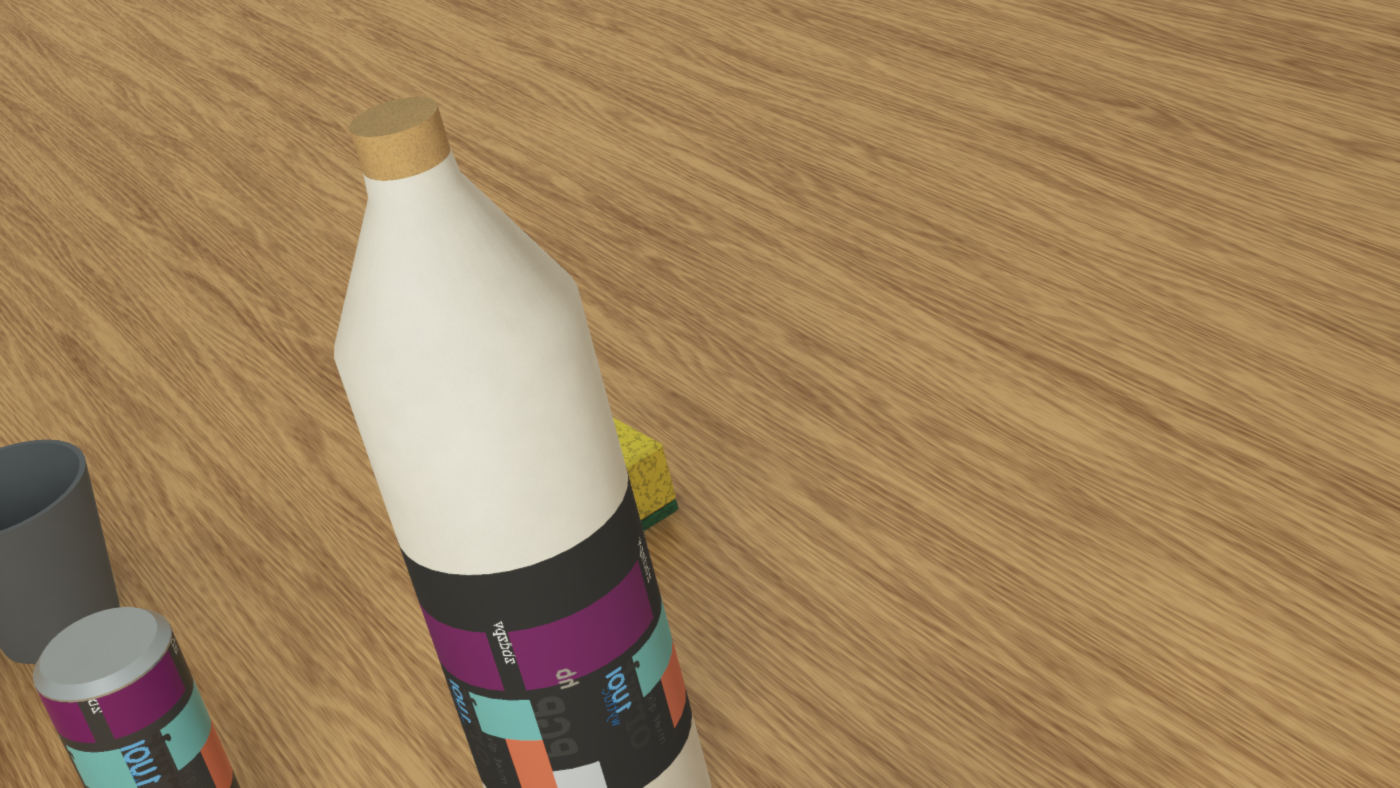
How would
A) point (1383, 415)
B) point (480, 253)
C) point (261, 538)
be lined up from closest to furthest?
1. point (480, 253)
2. point (1383, 415)
3. point (261, 538)

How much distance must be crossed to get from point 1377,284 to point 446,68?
31.59 inches

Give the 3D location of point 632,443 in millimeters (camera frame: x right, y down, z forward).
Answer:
(-33, 24, 969)

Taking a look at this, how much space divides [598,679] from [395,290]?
168 millimetres

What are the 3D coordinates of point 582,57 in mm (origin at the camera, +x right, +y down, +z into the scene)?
(-91, -260, 1537)

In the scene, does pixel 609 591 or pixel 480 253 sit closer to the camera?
pixel 480 253

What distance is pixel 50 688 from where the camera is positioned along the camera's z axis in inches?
28.81

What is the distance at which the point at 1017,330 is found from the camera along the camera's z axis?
106.4cm

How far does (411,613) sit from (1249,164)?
0.562 meters

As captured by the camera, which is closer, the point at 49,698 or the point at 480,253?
the point at 480,253

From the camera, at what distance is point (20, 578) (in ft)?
3.114

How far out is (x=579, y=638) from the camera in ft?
2.351

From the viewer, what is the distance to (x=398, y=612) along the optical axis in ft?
3.147

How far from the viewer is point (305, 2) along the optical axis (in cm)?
179.3

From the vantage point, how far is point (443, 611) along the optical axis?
0.717 meters

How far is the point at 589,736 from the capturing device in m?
0.737

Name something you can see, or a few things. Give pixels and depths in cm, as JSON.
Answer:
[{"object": "bottle", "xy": [505, 478], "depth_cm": 67.7}]

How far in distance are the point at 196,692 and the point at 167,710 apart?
0.070 ft
